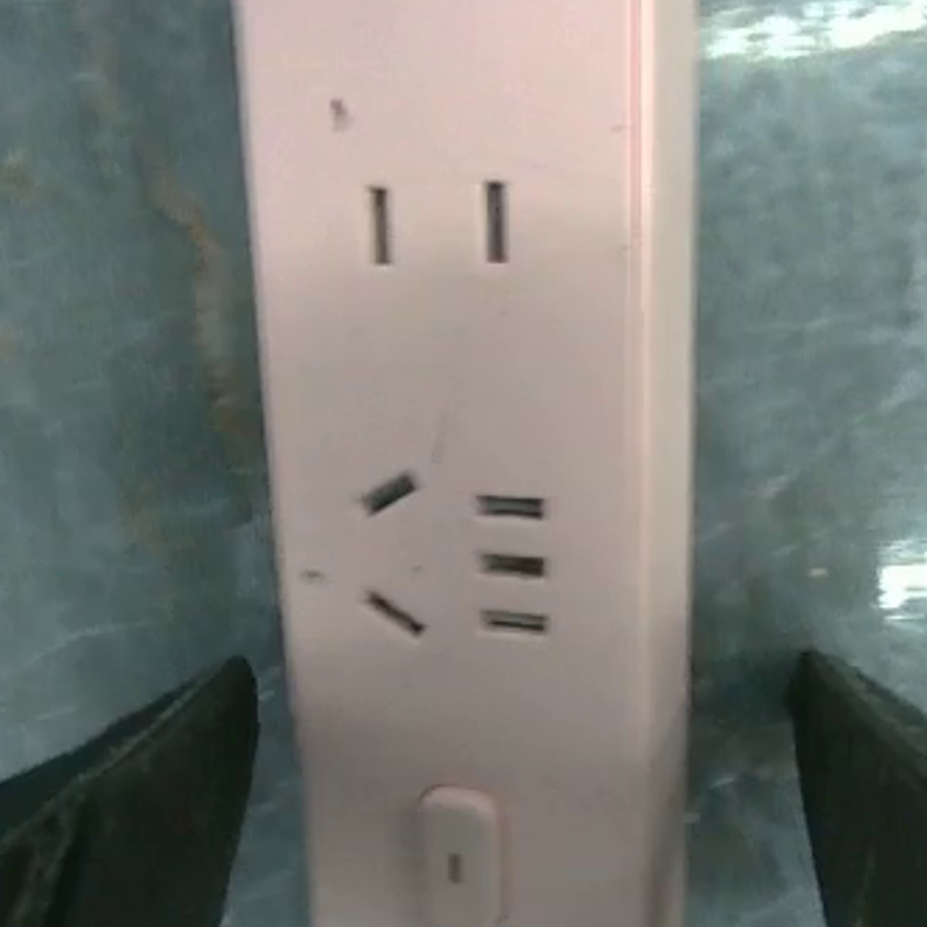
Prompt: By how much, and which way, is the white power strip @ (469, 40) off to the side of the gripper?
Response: 5 mm left

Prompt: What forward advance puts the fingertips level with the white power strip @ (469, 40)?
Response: Approx. 24 mm

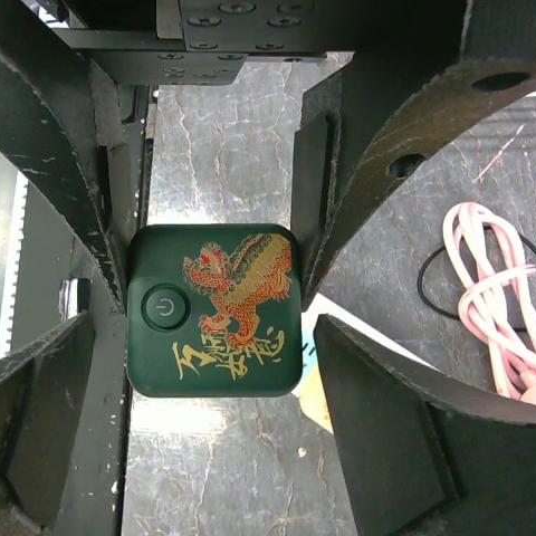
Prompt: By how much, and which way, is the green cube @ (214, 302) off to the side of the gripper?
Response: 4 mm right

